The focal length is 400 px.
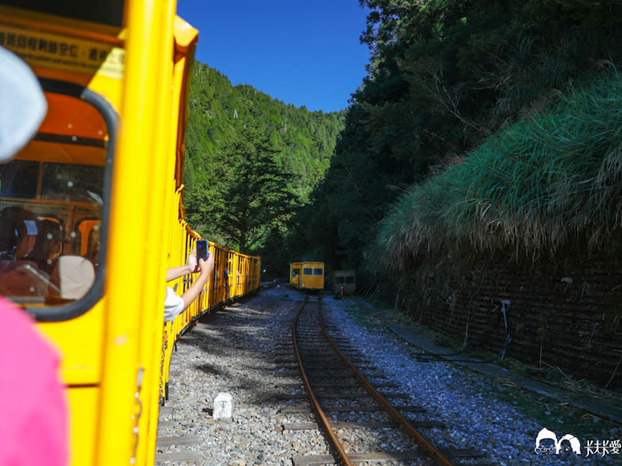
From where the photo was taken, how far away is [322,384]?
260 inches

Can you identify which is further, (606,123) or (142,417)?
(606,123)

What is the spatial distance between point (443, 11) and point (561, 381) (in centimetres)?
1796

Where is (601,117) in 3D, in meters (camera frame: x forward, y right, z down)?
(6.57, 4.84, -1.92)

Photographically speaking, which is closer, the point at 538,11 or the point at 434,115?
the point at 538,11

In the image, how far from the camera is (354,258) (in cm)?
3303

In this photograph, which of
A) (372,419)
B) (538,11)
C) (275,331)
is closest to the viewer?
(372,419)

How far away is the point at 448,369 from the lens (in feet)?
25.3

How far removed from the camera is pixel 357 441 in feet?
14.5

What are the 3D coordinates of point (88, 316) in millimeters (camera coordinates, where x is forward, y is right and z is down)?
(1405, -784, 293)

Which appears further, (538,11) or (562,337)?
(538,11)

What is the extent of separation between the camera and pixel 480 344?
29.8 ft

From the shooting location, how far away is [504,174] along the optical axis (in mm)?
8173

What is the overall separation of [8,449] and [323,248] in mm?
41975

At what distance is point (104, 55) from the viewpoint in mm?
1492

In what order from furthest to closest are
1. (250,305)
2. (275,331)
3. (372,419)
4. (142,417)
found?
(250,305) → (275,331) → (372,419) → (142,417)

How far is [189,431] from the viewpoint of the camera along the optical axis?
4674 millimetres

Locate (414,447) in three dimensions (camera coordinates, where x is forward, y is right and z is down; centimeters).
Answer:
(427, 112, 232)

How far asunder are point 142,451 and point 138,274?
2.39 feet

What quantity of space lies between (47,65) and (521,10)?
1284cm

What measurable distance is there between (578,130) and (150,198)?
783 centimetres

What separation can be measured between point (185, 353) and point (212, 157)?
45154 mm

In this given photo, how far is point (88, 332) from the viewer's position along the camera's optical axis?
141cm
